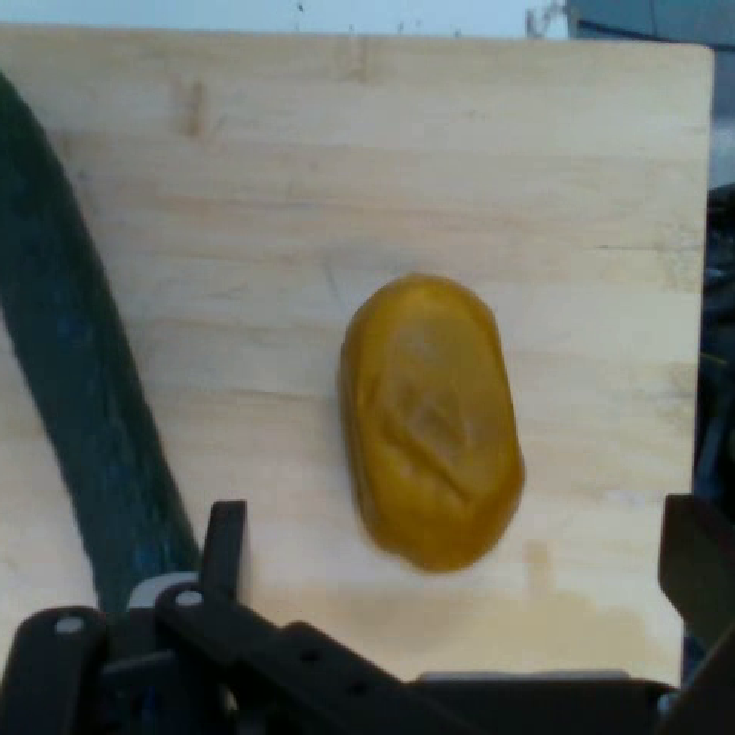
1. How wide does the amber block at 431,418 measure?
(A) 5.2 cm
(B) 9.9 cm
A
2. What is the maximum extent of the amber block at 431,418?
(A) 24.1 cm
(B) 14.9 cm
(C) 5.6 cm
(D) 9.1 cm
D
3. How far from the cucumber at 55,328 is the cutting board at 248,201?
(A) 5.2 cm
(B) 16.1 cm
(C) 28.3 cm
(D) 9.1 cm
D
4. Give me the range from the camera to the amber block at 431,418.
(A) 12.8 cm
(B) 8.8 cm
(C) 18.7 cm
(D) 27.2 cm
D
